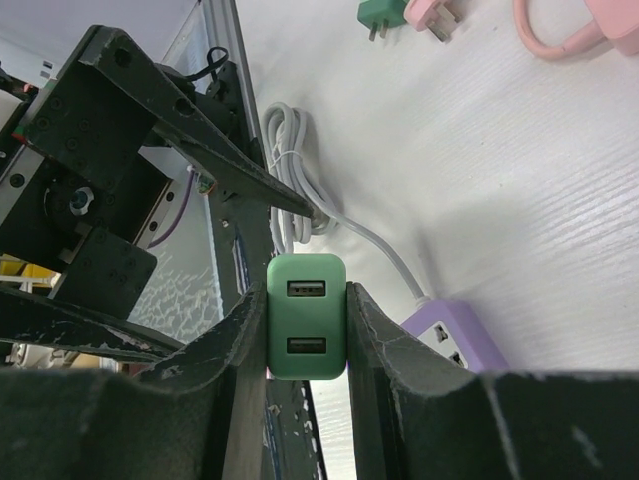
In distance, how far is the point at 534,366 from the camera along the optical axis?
257 mm

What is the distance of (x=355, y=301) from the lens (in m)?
0.12

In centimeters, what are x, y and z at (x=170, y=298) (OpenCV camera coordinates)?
(-22.2, 8.7, 63.5)

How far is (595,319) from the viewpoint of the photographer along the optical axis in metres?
0.24

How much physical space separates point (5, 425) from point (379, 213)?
0.34 metres

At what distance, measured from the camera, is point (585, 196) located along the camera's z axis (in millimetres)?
250

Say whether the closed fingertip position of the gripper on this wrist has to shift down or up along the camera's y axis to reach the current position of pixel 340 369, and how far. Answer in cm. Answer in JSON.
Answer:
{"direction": "down", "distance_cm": 2.3}

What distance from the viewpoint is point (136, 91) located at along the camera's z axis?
188 millimetres

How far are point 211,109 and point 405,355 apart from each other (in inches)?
19.72

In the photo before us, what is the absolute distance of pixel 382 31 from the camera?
0.38 meters

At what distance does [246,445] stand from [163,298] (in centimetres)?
61.3

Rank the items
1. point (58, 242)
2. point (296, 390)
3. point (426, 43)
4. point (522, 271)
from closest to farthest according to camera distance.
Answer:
point (58, 242)
point (522, 271)
point (426, 43)
point (296, 390)

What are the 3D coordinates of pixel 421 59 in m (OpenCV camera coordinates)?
(0.083, -0.147, 0.352)

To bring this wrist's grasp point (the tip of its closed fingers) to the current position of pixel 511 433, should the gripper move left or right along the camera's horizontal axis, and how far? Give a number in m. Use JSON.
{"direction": "right", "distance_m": 0.018}

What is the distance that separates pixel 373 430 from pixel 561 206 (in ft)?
0.78

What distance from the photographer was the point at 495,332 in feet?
0.91

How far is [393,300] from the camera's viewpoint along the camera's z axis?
0.34m

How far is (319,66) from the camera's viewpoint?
0.45 meters

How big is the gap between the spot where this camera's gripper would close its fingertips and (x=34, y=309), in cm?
11.3

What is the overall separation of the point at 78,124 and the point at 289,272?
0.12 metres

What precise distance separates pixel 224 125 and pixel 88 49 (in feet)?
1.20

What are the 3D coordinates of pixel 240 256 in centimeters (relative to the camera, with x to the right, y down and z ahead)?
(-9.4, 2.0, 50.7)

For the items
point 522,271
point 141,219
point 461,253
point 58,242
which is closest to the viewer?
point 58,242

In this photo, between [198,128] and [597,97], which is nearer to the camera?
[198,128]

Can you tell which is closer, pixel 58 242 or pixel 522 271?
pixel 58 242

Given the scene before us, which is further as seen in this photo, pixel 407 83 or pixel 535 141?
pixel 407 83

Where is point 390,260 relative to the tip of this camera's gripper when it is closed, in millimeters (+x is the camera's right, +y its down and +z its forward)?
(57, -2, 174)
